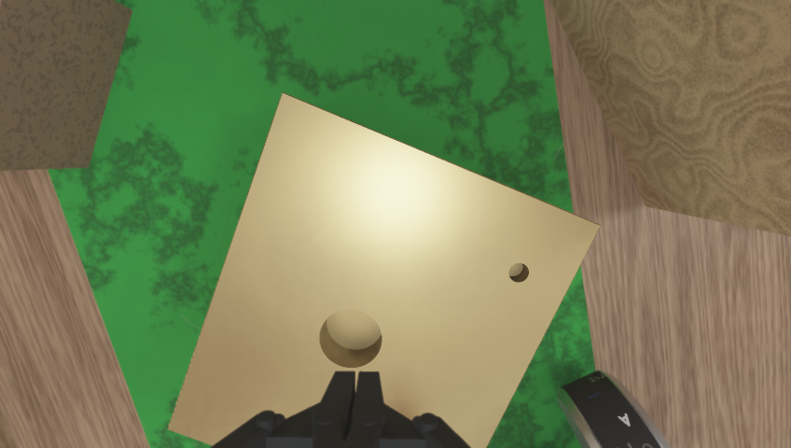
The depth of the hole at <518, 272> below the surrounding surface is 1 cm.
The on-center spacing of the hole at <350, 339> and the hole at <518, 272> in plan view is 9 cm.
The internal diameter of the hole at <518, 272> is 1 cm.
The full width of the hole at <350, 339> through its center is 3 cm.
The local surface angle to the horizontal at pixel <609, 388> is 87°.
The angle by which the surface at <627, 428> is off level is 57°.
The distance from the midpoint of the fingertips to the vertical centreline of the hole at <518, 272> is 8 cm.
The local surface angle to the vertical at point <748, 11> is 0°.
